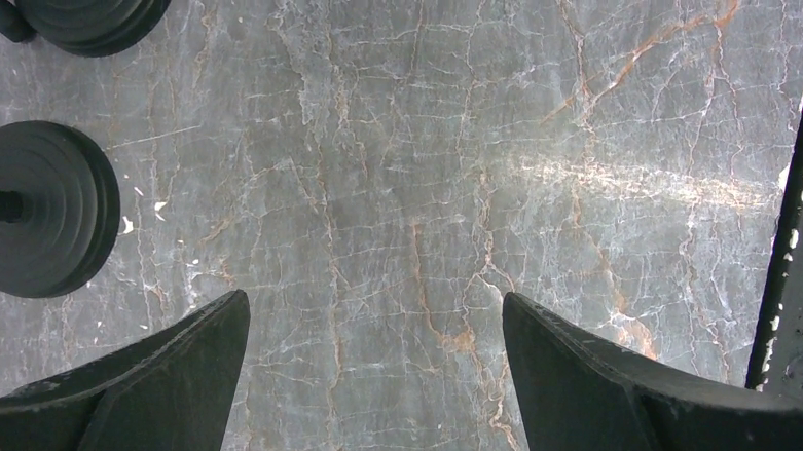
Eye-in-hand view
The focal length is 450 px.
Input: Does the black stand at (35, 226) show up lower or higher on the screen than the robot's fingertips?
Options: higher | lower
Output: higher
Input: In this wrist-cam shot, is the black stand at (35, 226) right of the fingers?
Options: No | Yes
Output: No
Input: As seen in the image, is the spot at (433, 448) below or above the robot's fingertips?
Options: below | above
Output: below
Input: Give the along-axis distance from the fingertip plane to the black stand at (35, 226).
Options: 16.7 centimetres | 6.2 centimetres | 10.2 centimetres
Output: 10.2 centimetres
